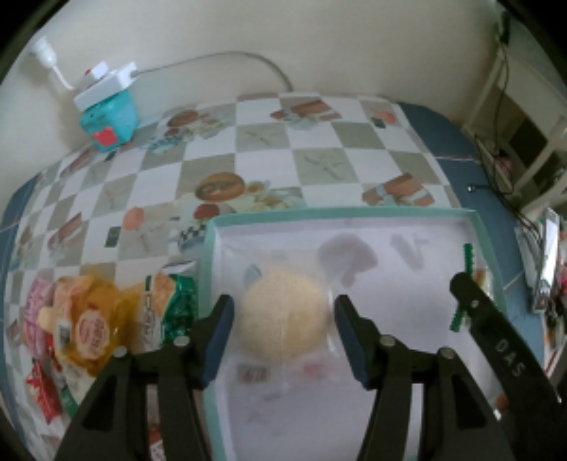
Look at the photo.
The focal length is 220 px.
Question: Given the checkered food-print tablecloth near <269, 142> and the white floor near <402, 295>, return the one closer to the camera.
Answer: white floor

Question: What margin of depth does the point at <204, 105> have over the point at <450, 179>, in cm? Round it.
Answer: 4

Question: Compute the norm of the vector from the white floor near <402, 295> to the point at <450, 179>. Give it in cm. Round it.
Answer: 21

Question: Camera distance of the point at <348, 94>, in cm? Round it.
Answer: 30

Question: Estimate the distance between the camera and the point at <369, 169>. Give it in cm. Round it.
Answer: 23

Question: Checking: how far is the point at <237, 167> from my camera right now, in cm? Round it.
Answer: 23

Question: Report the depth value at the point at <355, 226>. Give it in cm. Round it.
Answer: 19

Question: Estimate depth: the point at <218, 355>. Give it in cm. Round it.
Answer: 8

